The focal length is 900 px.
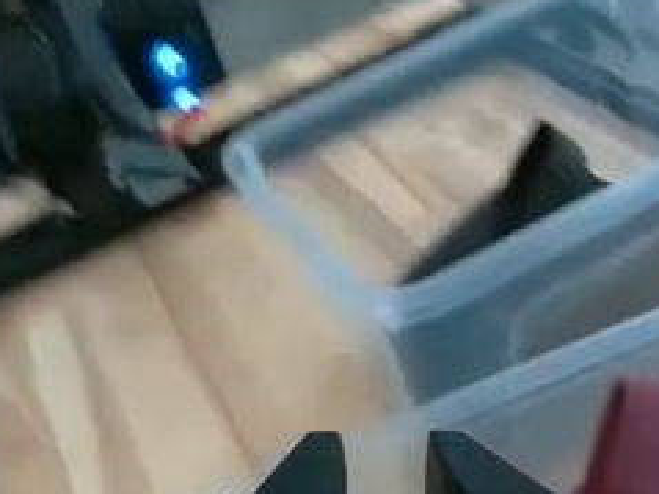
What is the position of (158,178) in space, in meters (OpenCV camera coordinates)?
(-0.137, -0.054, 0.725)

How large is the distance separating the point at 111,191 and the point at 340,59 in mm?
268

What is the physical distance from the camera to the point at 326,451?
9.7cm

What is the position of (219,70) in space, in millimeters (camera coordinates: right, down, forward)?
(-283, -445, 2328)

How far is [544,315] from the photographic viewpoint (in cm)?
38.7

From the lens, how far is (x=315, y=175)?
2.337ft

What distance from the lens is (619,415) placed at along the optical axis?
270 millimetres

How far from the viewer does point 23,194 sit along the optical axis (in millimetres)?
793

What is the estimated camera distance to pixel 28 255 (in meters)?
0.70

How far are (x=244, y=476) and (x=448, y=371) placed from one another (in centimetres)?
16.1

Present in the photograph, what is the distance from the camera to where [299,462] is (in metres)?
0.09

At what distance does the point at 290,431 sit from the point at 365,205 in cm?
21.4

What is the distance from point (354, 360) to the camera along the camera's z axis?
537 millimetres

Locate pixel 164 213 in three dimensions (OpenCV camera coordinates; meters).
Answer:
(-0.132, -0.025, 0.718)

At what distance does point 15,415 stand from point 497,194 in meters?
0.34

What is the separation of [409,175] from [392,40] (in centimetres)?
22.0

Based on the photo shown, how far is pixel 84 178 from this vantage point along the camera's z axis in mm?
694

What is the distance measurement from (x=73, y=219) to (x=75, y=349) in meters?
0.14
